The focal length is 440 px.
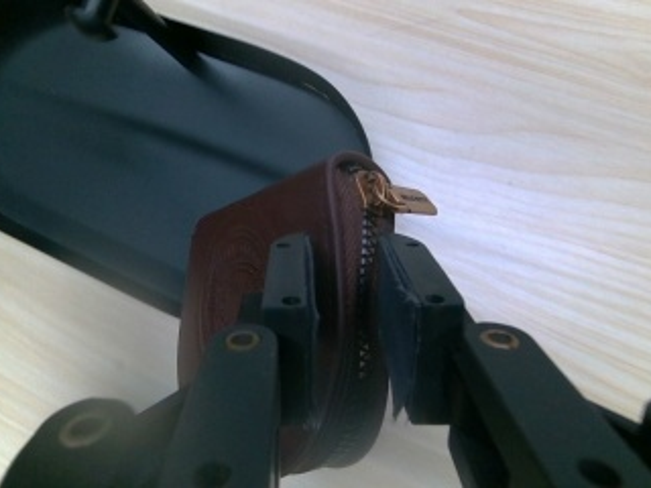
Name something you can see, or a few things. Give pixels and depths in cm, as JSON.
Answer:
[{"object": "black tray", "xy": [78, 131], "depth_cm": 27.9}, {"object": "brown pouch", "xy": [255, 238], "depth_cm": 14.0}]

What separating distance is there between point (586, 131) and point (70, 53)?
318mm

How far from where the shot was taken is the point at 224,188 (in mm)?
262

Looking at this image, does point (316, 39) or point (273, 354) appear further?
point (316, 39)

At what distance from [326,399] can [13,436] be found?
26.7cm

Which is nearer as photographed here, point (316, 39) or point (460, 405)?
point (460, 405)

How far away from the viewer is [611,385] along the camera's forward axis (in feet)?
0.77

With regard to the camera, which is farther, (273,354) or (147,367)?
(147,367)

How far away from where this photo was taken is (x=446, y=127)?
0.25 meters

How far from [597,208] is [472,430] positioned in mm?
212

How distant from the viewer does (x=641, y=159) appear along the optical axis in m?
0.24

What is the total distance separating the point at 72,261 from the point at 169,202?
0.250 feet

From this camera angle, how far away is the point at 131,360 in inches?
10.47

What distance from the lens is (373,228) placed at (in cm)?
12.4

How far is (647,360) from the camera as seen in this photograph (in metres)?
0.23

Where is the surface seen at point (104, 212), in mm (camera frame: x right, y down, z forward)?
(-140, -20, 274)

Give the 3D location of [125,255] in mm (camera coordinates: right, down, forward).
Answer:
(-125, 7, 270)

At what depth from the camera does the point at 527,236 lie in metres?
0.24
